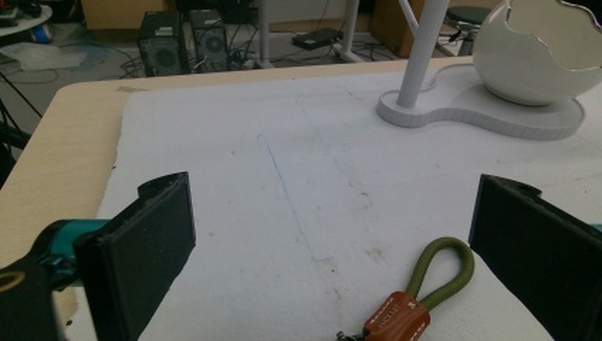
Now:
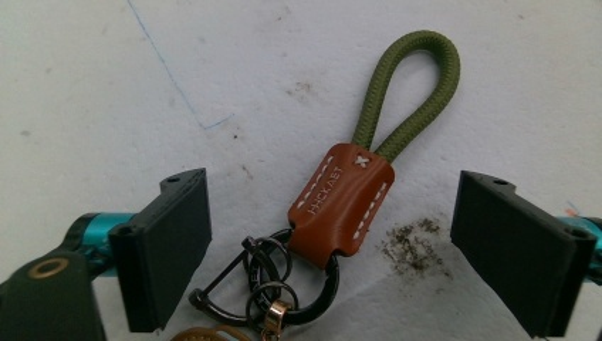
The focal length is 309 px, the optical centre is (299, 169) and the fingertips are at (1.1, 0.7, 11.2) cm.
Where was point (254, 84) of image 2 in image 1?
[347, 242]
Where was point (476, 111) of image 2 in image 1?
[484, 295]
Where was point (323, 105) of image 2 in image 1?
[387, 266]
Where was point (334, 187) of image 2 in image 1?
[394, 315]
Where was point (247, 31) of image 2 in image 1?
[346, 210]
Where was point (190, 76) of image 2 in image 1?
[310, 227]
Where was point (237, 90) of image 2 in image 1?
[337, 243]
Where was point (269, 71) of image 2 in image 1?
[357, 237]
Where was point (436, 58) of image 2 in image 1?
[460, 256]
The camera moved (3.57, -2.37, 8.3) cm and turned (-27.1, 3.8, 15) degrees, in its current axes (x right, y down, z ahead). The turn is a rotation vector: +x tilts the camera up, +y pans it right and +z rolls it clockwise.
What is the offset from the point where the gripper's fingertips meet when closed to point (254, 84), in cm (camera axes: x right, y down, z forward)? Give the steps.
Match in image 1: (347, 242)
Lens distortion: small
Without the rotation = (347, 242) rotated by (27.1, -3.8, -15) degrees = (324, 82)
Shift in x = 324 − 254 = 70 px
Pixels from centre = 324 − 299 = 25 px
Depth = (focal length × move right − pixels from centre × move ahead) ÷ shift = (309 × 3.57 − 25 × 8.3) ÷ 70 = (1103.13 − 207.5) ÷ 70 = 895.63 ÷ 70 = 12.8 cm
Right of the camera = (x − centre x) × depth ÷ focal length = (254 − 299) × 12.8 ÷ 309 = -1.9 cm
Down from the camera = (y − centre y) × depth ÷ focal length = (84 − 169) × 12.8 ÷ 309 = -3.5 cm
From the fingertips = (right, down, depth) − fingertips = (-1.9, -3.5, 12.8) − (1.1, 0.7, 11.2) = (-3.0, -4.2, 1.6) cm
If I closed now, would that point be between the fingertips? no
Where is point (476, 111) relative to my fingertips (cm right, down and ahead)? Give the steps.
Match in image 1: (484, 295)
Lens distortion: small
Without the rotation = (484, 295) rotated by (27.1, -3.8, -15) degrees = (457, 97)
Shift in x = 457 − 476 = -19 px
Pixels from centre = 457 − 299 = 158 px
Depth = (focal length × move right − pixels from centre × move ahead) ÷ shift = (309 × 3.57 − 158 × 8.3) ÷ (-19) = (1103.13 − 1311.4) ÷ (-19) = -208.27 ÷ (-19) = 11.0 cm
Right of the camera = (x − centre x) × depth ÷ focal length = (476 − 299) × 11.0 ÷ 309 = 6.3 cm
Down from the camera = (y − centre y) × depth ÷ focal length = (111 − 169) × 11.0 ÷ 309 = -2.1 cm
From the fingertips = (right, down, depth) − fingertips = (6.3, -2.1, 11.0) − (1.1, 0.7, 11.2) = (5.2, -2.8, -0.2) cm
If I closed now, would that point be between the fingertips? no
